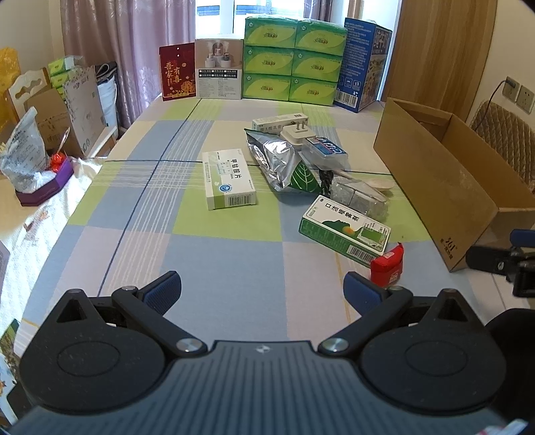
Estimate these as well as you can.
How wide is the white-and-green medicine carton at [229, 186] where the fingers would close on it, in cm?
6.8 centimetres.
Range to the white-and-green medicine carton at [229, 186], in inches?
13.9 inches.
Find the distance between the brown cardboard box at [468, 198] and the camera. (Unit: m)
0.251 metres.
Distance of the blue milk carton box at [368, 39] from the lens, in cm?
49.7 centimetres.
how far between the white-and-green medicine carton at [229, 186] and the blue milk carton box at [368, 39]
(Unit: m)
0.548 metres.
